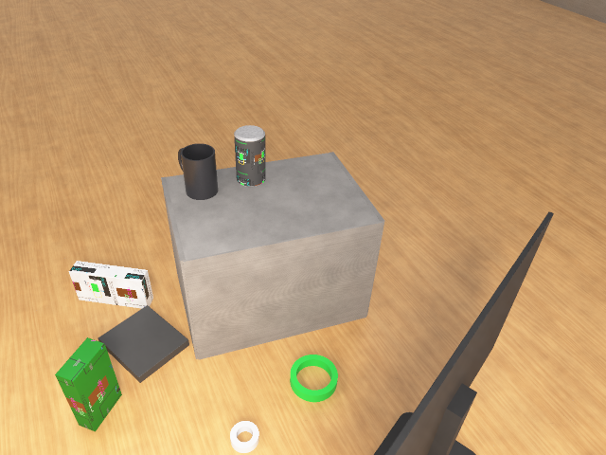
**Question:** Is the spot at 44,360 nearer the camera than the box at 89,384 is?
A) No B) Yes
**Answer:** A) No

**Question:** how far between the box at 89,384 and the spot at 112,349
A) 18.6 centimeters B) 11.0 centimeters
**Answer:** A) 18.6 centimeters

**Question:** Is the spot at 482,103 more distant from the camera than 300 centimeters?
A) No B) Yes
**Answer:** A) No

